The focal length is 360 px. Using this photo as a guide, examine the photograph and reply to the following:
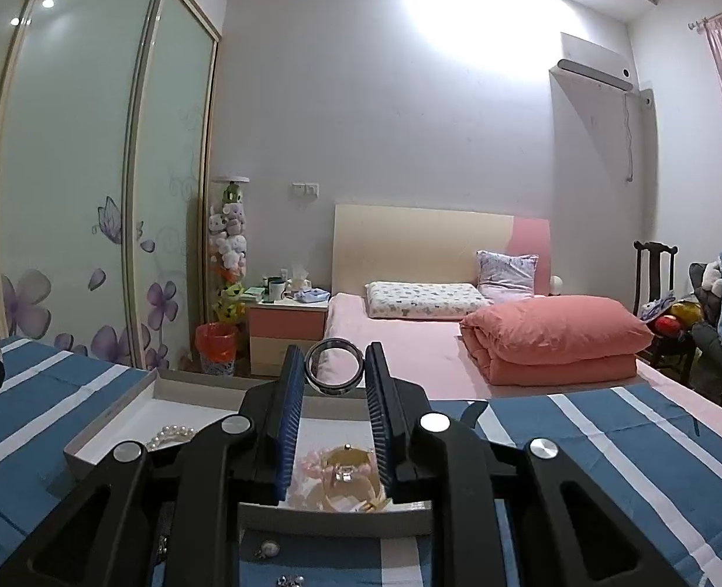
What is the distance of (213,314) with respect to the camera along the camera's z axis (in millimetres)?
2250

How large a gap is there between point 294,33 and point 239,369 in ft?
7.425

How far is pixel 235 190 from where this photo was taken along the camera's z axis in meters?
2.016

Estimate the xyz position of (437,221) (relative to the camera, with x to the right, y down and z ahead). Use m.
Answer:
(0.479, -0.443, 2.188)

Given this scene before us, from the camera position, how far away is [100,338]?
1.214m

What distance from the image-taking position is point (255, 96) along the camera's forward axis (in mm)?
2061

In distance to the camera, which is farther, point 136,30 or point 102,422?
point 136,30

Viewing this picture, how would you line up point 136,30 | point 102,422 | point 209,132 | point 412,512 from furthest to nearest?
point 209,132 → point 136,30 → point 102,422 → point 412,512

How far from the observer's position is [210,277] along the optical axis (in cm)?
209.5

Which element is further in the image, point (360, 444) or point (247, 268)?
point (247, 268)

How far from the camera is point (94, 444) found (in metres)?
0.256

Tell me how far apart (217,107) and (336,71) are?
83.6 cm

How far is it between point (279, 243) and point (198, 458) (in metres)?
2.267

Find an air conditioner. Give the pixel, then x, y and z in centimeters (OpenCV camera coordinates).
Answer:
[596,74], at (184.2, -159.1, 192.6)

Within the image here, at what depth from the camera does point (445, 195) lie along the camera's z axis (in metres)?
2.218

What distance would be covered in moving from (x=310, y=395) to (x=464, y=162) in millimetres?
2139

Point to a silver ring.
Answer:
(333, 368)

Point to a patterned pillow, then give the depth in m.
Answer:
(425, 299), 1.888 m

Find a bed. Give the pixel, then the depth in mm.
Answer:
(394, 346), 1478 mm

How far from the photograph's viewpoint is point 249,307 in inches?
77.65

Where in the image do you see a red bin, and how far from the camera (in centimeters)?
(217, 346), 189.0 centimeters

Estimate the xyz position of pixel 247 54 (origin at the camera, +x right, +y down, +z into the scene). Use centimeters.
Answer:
(-76.2, -163.3, 199.4)

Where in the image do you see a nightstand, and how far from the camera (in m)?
(285, 329), 1.990 m
